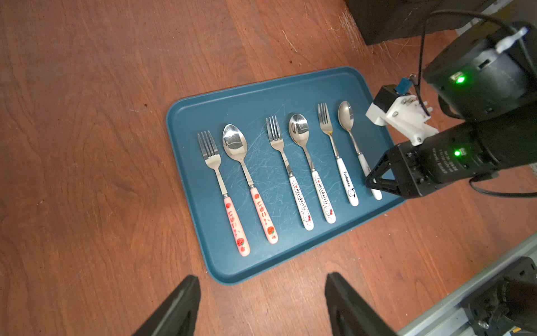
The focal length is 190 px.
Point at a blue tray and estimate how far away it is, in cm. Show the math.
Position in the image: (241, 106)
Edges: (265, 81), (310, 248)
Apparent size = √((310 − 265)² + (248 − 81)²) = 173 px
Physical size ≈ 27.5 cm
Distance = focal length × physical size / apparent size = 190 × 27.5 / 173 = 30.2 cm
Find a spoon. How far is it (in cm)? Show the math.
Position in the image: (233, 140)
Edges: (228, 124), (263, 230)
Apparent size = √((263 − 228)² + (230 − 124)²) = 112 px
Physical size ≈ 16.2 cm
Distance = focal length × physical size / apparent size = 190 × 16.2 / 112 = 27.5 cm
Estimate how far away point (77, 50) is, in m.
0.293
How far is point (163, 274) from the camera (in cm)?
25.0
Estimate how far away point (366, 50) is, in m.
0.419
